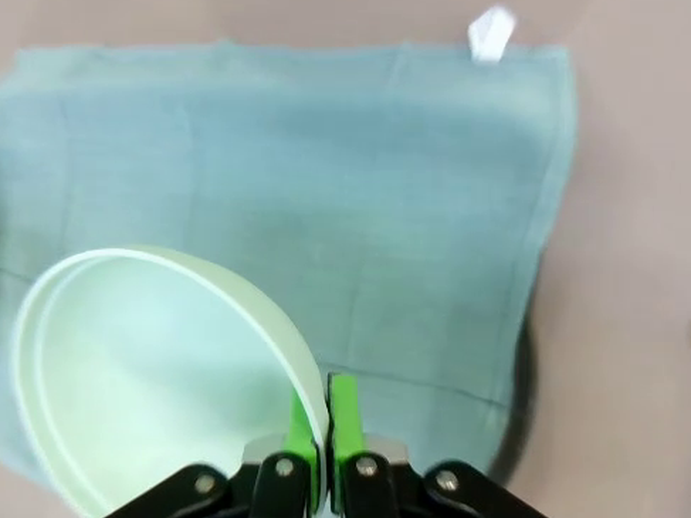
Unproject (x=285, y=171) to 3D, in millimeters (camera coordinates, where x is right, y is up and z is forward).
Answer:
(-32, 47, 271)

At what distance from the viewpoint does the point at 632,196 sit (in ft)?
0.76

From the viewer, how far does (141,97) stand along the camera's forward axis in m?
0.28

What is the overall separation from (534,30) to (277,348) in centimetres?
21.5

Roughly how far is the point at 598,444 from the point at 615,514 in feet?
0.16

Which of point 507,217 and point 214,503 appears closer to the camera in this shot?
point 214,503

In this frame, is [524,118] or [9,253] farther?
[9,253]

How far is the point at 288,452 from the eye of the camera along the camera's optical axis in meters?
0.11

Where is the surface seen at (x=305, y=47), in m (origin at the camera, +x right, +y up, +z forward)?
(-0.021, 0.119, 0.272)

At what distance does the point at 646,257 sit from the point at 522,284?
0.07 meters

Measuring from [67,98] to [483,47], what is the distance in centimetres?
26.4

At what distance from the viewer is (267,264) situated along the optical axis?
28.0cm

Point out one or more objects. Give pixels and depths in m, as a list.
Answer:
- mat (285,182): 0.272 m
- small green bowl (149,371): 0.166 m

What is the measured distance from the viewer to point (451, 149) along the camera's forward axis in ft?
0.78

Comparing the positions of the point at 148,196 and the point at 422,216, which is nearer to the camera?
the point at 422,216

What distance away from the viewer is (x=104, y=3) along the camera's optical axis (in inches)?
12.26

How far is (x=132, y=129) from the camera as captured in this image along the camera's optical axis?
11.57 inches

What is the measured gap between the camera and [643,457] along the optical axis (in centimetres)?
23.4
